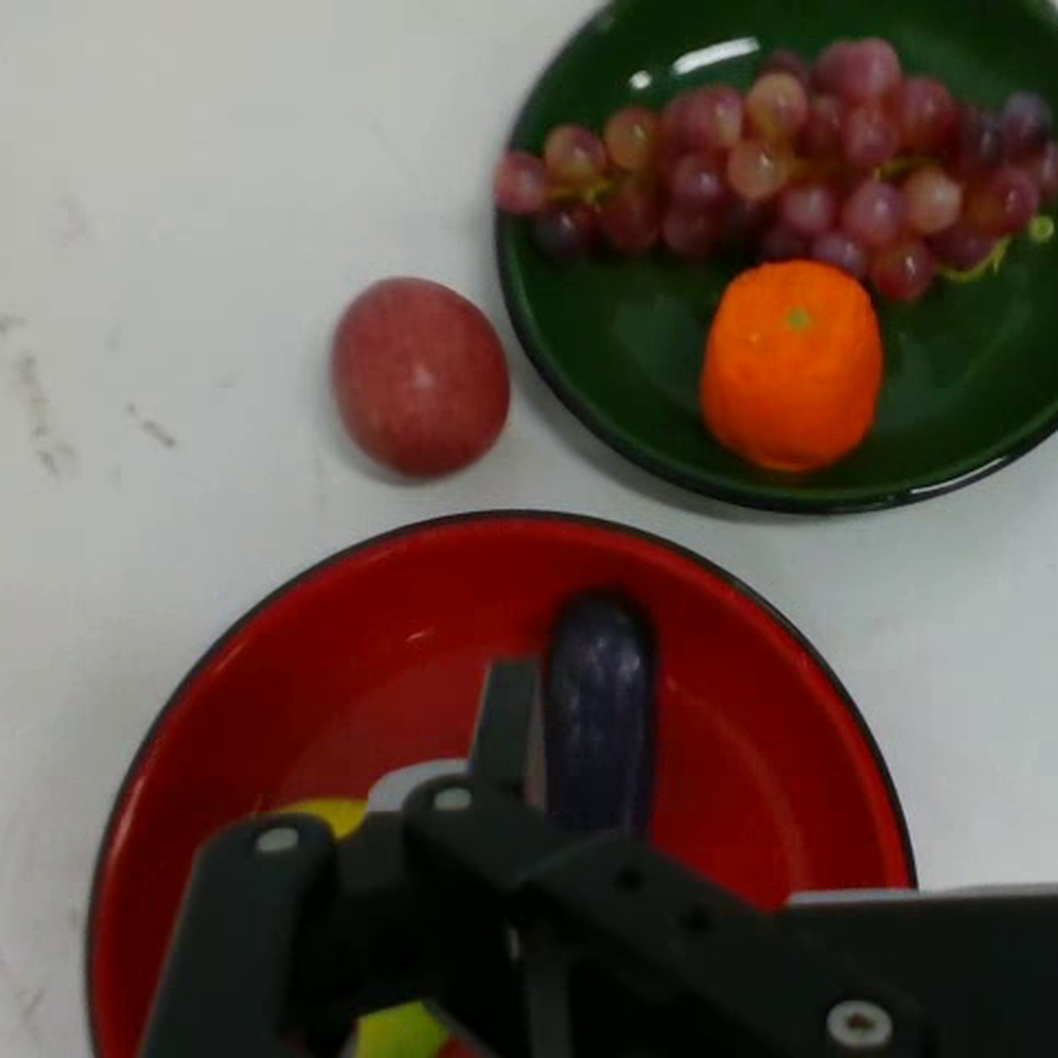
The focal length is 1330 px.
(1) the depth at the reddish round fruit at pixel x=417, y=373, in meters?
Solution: 0.417 meters.
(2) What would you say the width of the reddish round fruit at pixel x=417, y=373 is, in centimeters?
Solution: 5.6 centimeters.
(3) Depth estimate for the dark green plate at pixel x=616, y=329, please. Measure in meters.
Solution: 0.470 meters.
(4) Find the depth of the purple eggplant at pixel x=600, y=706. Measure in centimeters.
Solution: 39.2 centimeters.
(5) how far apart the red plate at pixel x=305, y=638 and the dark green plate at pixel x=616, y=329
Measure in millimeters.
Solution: 151 millimeters.
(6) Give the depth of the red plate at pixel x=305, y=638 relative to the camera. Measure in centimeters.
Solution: 42.6 centimeters.
